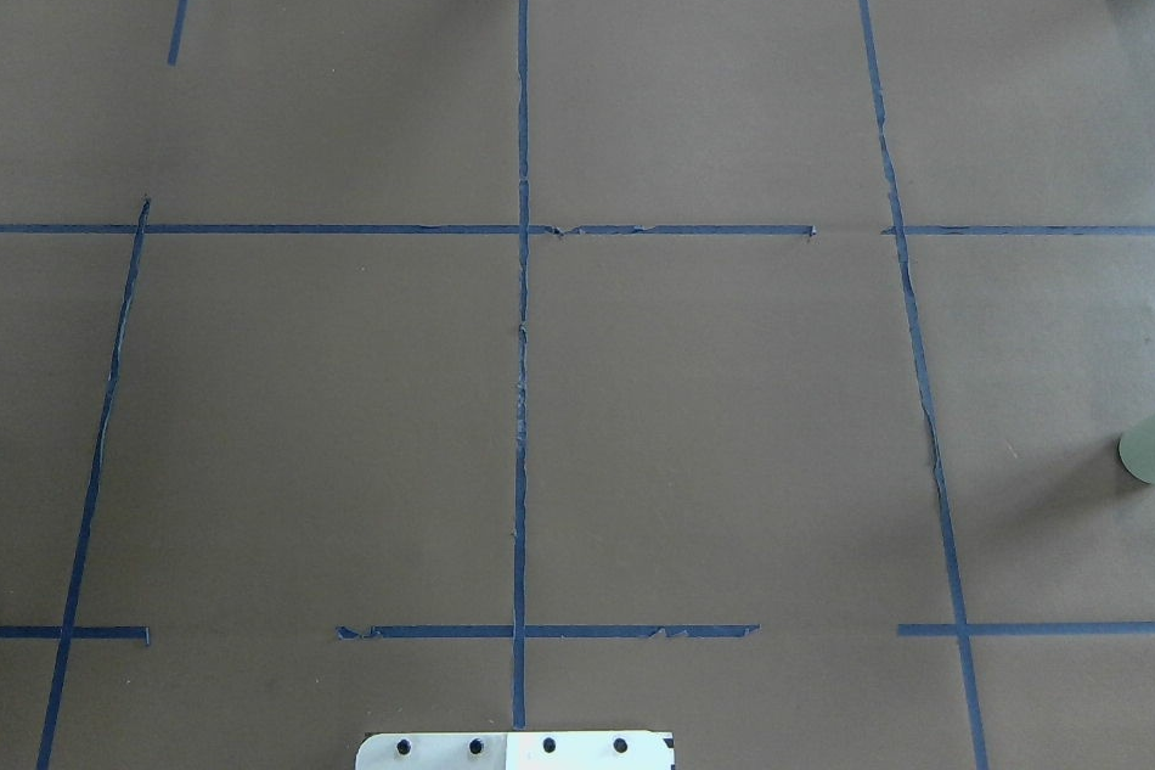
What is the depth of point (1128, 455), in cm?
80.3
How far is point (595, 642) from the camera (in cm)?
75.3
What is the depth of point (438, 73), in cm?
96.7
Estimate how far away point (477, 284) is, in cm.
87.4
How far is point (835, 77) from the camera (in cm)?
97.0
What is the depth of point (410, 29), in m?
0.988
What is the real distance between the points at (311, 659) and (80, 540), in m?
0.248
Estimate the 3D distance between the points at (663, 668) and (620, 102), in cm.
59.3
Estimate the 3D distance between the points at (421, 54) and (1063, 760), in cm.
94.0
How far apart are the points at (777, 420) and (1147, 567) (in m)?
0.360
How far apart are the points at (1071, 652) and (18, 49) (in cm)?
126.2
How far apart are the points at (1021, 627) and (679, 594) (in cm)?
31.0
